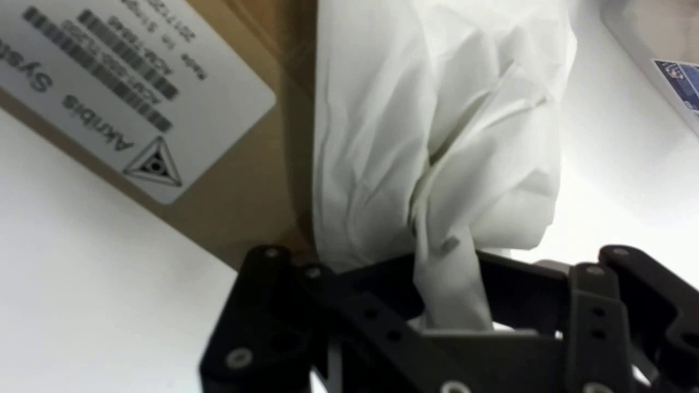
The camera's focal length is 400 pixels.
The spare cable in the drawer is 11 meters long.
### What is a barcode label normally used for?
It lets a scanner quickly identify and track an item.

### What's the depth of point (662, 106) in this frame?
27 cm

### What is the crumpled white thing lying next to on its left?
A brown box with a label

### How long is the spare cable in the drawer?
The spare cable is 11 meters long.

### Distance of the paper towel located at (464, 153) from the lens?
13 cm

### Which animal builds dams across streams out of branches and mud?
A beaver

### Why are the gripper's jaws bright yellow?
They aren't yellow; the gripper's jaws are black.

